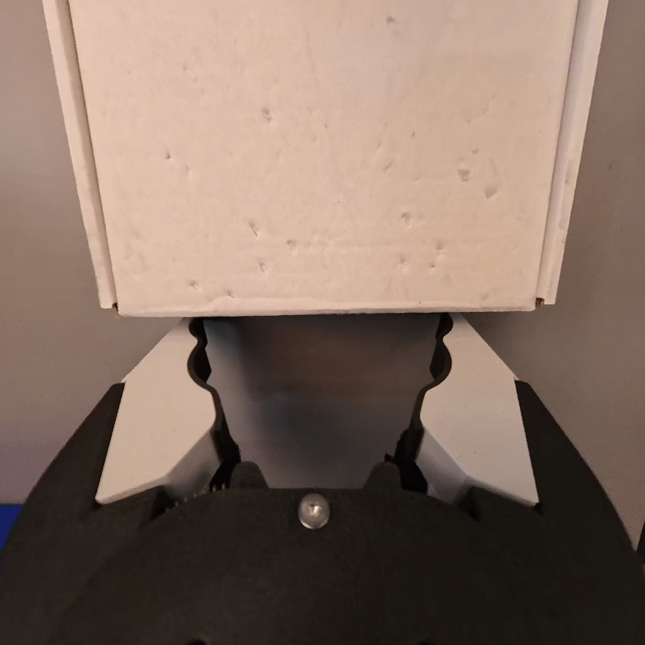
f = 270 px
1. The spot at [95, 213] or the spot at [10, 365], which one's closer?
The spot at [95, 213]
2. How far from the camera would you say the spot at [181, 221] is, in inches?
3.5 in
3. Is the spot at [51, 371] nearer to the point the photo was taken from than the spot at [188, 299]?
No
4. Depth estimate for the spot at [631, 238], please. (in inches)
5.5 in
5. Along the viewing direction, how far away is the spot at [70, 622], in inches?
1.5 in
